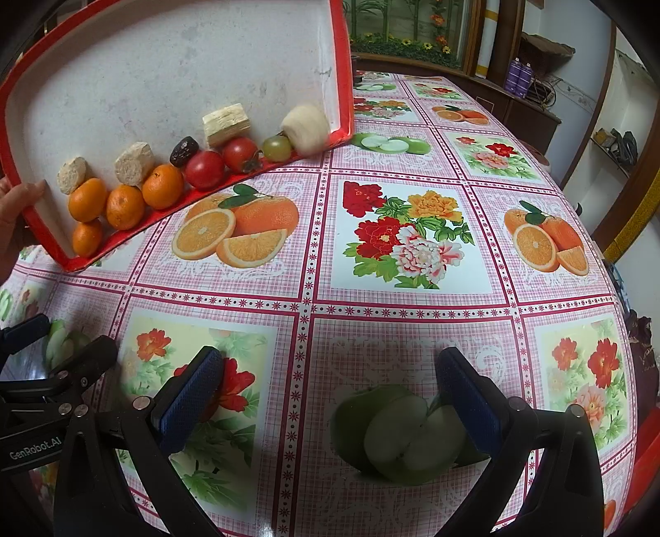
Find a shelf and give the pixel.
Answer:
(612, 153)

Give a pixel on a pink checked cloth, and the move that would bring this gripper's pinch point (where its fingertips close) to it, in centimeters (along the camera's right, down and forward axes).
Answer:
(412,297), offset (4.4, -2.5, 0.1)

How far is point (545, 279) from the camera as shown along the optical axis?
0.126 m

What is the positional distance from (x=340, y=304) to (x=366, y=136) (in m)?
0.195

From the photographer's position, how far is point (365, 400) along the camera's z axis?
0.102m

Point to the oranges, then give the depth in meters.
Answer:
(123, 207), 0.139 meters

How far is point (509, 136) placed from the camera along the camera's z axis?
23.8 centimetres

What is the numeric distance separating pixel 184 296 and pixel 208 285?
17 mm

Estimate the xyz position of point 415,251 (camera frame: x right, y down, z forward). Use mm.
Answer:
(53, -15, 148)

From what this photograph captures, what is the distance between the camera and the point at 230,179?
0.184 meters

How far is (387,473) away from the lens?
0.267 feet

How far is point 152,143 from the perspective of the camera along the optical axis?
145 mm

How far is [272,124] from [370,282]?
160 millimetres

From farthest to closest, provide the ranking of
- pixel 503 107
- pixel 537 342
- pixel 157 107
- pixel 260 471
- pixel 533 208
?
1. pixel 503 107
2. pixel 533 208
3. pixel 157 107
4. pixel 537 342
5. pixel 260 471

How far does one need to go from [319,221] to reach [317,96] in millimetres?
128

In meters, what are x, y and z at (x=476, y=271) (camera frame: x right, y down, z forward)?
(0.091, -0.002, 0.137)

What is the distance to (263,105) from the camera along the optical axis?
17.2 centimetres

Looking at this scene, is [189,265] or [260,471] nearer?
[260,471]

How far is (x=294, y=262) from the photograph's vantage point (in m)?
0.143

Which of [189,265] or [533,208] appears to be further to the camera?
[533,208]
